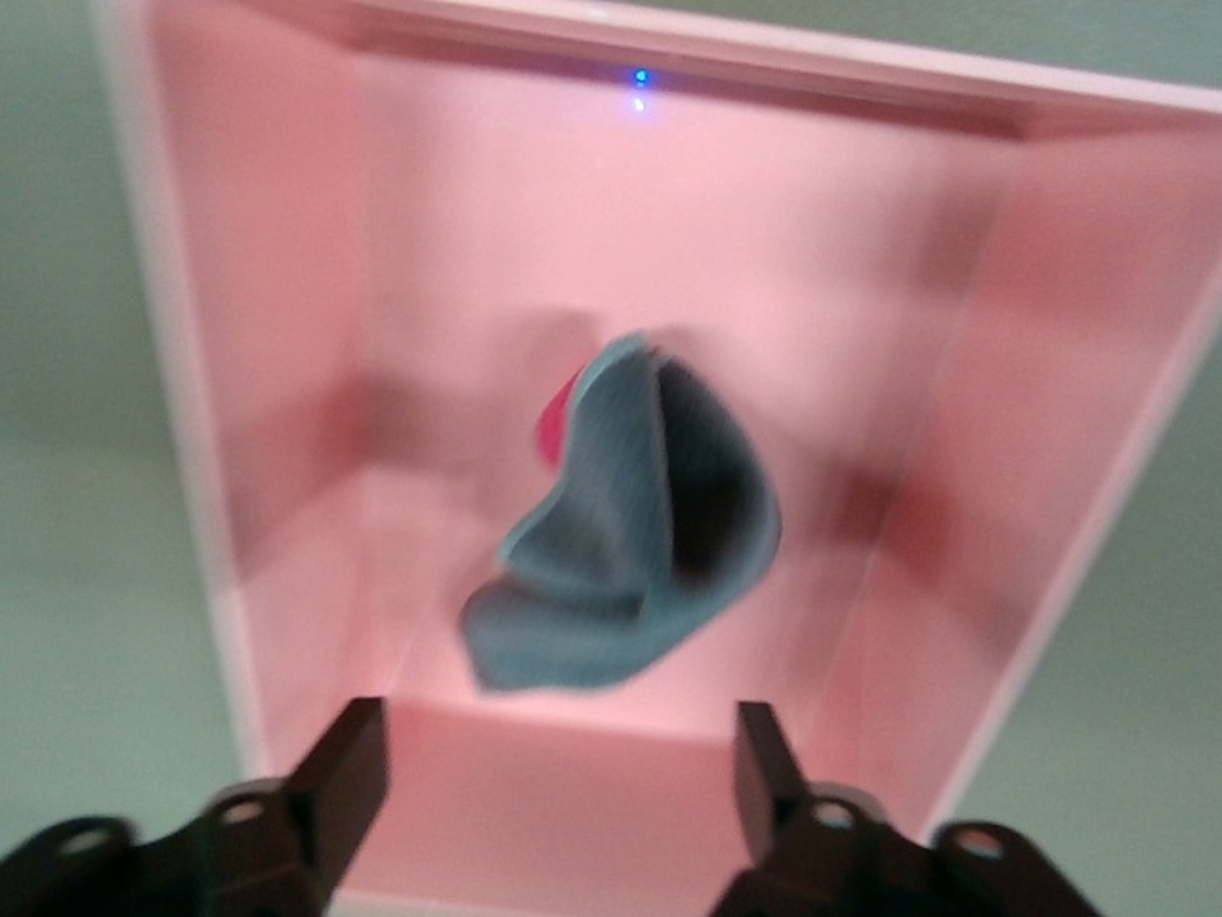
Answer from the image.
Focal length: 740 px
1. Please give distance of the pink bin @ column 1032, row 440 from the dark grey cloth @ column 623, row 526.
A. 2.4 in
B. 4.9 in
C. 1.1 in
B
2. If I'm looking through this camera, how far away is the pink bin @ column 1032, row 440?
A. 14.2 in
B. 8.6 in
B
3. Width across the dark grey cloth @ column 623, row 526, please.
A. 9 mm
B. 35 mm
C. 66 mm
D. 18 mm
C
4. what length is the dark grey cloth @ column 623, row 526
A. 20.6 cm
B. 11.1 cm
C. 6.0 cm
B
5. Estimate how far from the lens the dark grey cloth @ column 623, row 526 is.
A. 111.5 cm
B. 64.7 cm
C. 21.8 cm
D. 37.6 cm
C
